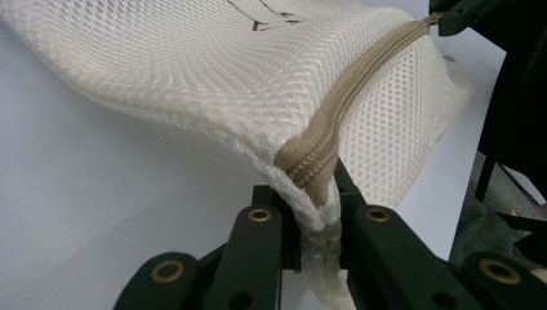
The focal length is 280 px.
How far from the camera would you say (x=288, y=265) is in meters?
0.076

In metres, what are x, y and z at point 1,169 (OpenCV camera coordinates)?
(-0.095, 0.005, 0.097)

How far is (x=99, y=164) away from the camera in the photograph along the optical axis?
0.361ft

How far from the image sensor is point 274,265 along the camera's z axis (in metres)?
0.053

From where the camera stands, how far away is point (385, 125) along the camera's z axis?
124 mm

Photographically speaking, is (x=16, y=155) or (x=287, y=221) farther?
(x=16, y=155)

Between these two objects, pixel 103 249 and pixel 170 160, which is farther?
pixel 170 160

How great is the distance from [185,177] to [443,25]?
0.651 ft

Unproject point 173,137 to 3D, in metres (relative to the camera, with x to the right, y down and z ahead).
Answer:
(-0.042, -0.007, 0.116)

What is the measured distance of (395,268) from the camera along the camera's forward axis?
5.2cm

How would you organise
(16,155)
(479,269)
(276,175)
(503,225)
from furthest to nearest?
(503,225), (16,155), (276,175), (479,269)

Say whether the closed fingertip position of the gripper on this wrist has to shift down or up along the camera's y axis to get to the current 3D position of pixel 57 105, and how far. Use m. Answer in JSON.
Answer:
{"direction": "up", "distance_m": 0.029}

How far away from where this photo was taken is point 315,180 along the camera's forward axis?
0.076 m

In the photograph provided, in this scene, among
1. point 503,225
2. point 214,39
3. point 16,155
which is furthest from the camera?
point 503,225

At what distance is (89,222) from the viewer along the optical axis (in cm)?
9.7

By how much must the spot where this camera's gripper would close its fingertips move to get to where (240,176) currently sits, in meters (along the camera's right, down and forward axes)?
(-0.023, 0.001, 0.003)

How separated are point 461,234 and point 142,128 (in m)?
0.269

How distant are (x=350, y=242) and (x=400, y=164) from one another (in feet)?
0.213

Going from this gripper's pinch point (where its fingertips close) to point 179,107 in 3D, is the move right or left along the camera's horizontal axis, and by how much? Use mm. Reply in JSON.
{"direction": "left", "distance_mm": 37}

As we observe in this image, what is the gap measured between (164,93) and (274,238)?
0.054 m

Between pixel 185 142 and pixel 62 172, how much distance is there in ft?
0.149

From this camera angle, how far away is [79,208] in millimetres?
99

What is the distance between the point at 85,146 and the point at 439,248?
0.166 m

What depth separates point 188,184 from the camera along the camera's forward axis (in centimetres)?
11.9

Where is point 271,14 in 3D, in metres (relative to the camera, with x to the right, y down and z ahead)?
(-0.002, -0.104, 0.207)

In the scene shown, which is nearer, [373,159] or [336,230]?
[336,230]

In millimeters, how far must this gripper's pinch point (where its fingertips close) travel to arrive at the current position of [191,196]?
45
